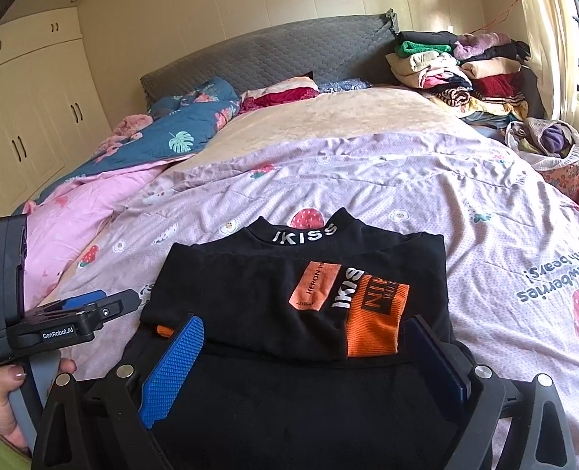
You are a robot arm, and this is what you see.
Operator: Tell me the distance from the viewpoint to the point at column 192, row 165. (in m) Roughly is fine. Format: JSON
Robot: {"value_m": 0.88}
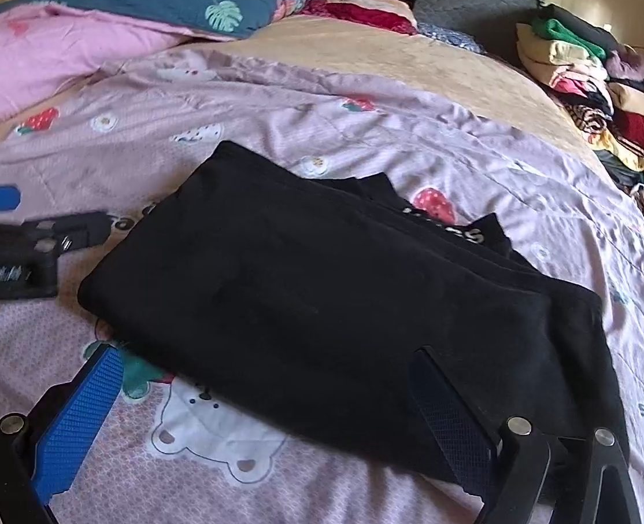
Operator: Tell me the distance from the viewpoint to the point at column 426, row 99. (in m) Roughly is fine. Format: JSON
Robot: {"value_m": 0.55}
